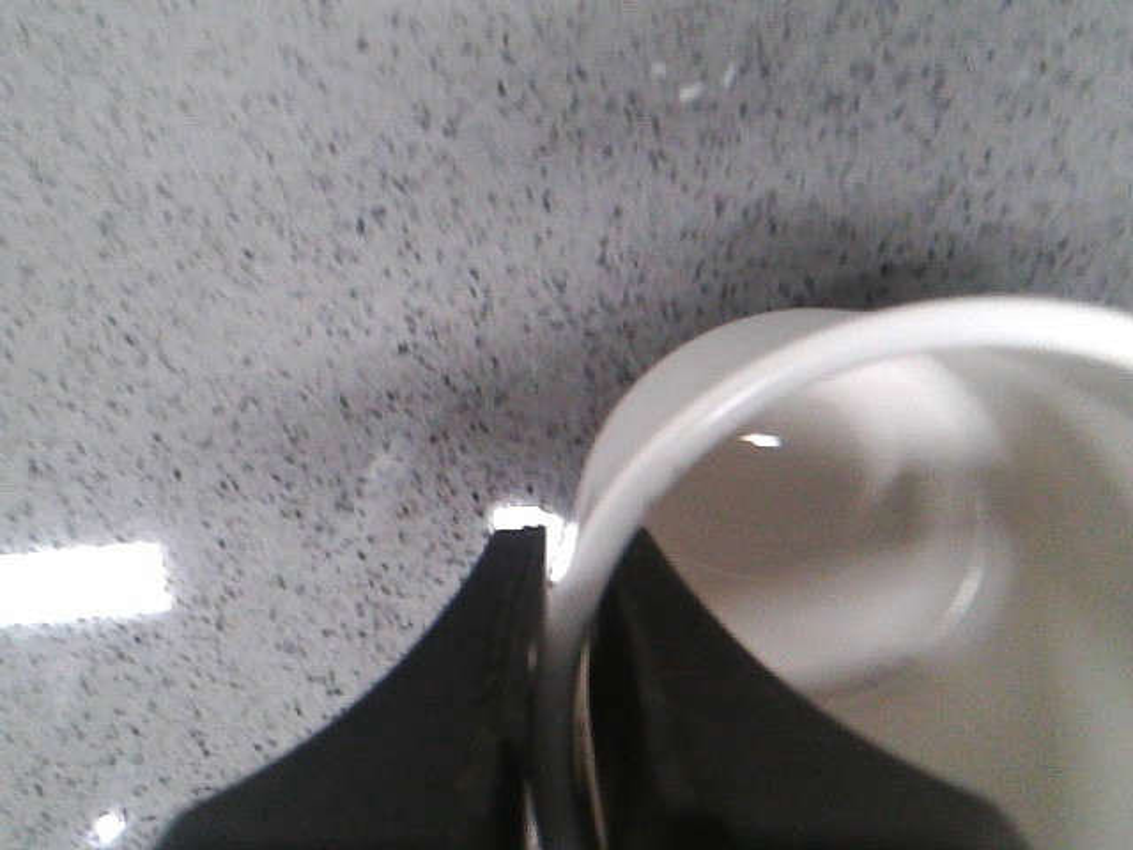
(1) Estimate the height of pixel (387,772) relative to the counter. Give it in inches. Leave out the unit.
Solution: 5.0
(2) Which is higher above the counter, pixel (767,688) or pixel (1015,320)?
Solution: pixel (767,688)
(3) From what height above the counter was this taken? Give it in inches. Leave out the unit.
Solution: 7.3
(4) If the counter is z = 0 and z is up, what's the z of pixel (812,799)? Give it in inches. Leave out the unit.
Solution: 4.9
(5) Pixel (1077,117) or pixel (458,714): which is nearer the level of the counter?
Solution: pixel (1077,117)
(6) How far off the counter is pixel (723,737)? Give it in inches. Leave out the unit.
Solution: 4.6
